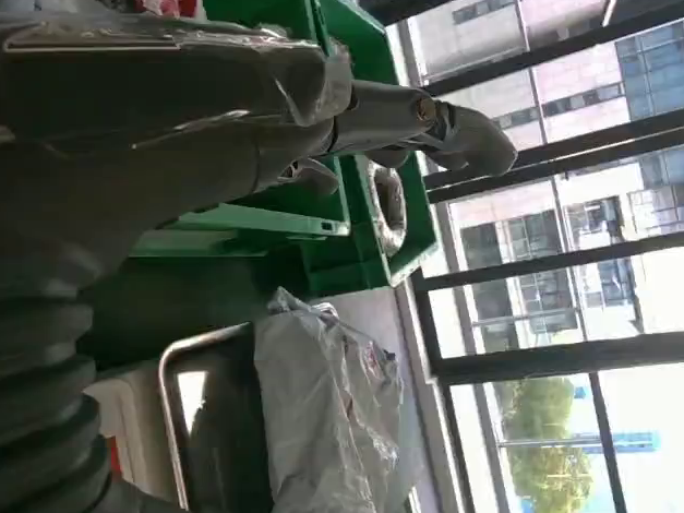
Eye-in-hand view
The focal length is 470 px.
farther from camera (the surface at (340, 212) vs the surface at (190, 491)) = the surface at (340, 212)
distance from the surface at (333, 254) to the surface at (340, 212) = 4.0 inches
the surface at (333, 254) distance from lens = 22.6 inches
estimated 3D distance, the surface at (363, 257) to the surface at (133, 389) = 12.8 inches
